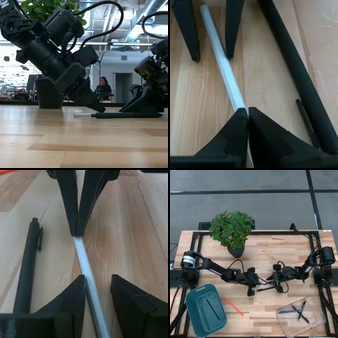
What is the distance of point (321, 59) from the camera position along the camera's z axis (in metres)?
0.134

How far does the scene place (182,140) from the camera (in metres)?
0.095

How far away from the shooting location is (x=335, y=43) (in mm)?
142

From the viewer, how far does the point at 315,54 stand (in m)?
0.136

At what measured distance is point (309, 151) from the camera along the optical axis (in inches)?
2.49

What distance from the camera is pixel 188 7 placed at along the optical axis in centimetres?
12.5

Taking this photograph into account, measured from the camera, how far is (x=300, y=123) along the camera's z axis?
0.369ft

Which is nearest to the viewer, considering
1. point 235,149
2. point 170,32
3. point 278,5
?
point 235,149

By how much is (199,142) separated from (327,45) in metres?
0.104

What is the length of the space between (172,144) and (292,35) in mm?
104

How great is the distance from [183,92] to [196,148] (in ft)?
0.106

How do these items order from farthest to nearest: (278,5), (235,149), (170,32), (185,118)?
(278,5)
(170,32)
(185,118)
(235,149)

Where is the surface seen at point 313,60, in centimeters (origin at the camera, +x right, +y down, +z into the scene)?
(3.7, -1.5, 13.3)

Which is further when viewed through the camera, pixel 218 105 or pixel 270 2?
pixel 270 2

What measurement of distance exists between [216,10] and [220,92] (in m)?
0.071

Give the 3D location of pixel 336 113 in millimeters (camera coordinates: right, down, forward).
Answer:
(45, 17, 117)

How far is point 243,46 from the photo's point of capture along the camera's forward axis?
133 millimetres

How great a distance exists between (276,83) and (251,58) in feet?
0.076

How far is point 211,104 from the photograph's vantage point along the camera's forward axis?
0.106 meters

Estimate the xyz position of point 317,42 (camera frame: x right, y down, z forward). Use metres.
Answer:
(0.042, -0.029, 0.141)

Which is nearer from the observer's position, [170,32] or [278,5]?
[170,32]

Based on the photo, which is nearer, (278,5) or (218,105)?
(218,105)
